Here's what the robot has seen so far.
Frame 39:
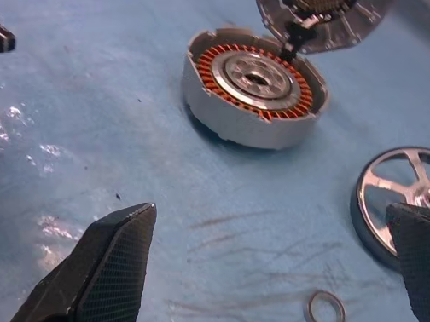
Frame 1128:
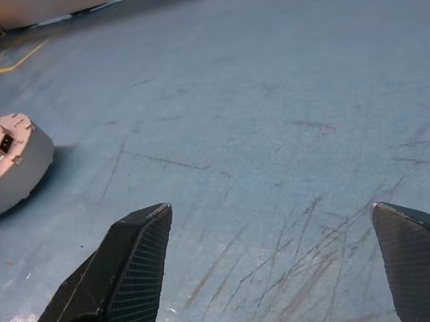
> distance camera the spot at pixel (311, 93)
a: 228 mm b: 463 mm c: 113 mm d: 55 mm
a
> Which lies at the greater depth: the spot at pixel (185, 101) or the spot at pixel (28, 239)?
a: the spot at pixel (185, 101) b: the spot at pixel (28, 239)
a
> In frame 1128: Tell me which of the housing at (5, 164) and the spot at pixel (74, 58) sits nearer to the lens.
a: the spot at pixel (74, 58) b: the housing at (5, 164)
b
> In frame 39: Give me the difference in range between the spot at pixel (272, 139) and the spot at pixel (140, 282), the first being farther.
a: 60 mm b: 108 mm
b
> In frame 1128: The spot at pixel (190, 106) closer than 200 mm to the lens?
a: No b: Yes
a
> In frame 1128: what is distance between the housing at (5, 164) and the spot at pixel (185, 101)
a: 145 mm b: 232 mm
a
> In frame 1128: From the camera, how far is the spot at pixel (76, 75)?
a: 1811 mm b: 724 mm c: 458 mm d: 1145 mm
c
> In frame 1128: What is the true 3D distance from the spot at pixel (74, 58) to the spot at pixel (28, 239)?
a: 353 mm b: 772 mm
a
